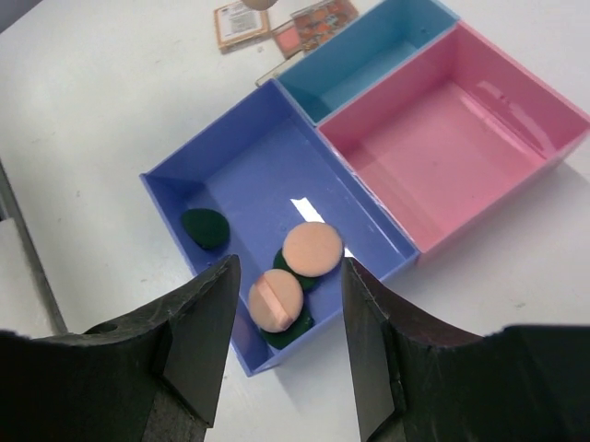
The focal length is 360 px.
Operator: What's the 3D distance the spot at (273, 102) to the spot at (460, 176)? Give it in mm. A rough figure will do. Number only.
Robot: 207
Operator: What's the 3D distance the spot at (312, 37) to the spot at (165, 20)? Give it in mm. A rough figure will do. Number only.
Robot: 246
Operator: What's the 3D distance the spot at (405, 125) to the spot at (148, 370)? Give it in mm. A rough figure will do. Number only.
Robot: 370
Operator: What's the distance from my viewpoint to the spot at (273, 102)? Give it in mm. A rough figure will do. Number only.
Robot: 386
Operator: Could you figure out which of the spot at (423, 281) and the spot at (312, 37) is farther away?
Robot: spot at (312, 37)
